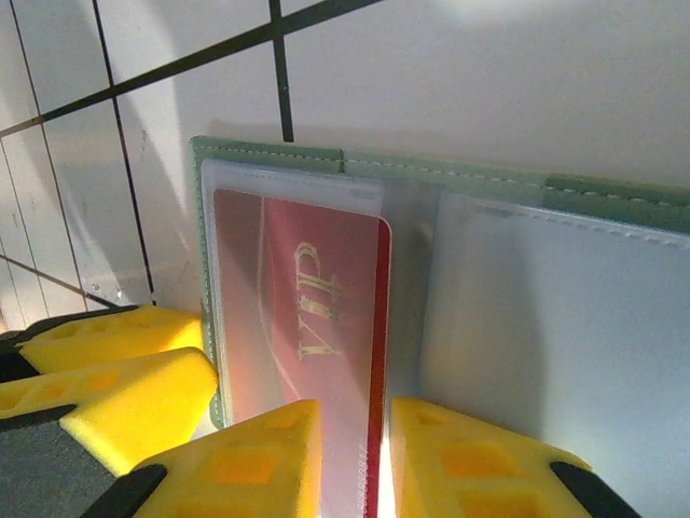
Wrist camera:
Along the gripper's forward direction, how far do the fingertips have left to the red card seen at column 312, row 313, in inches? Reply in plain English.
The along-axis distance from the fingertips to the red card seen at column 312, row 313 works out to 1.0 inches.
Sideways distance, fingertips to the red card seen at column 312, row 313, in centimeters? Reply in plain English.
The left-right offset of the red card seen at column 312, row 313 with respect to the end effector is 1.1 centimeters to the left.
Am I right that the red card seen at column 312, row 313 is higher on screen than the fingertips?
Yes.
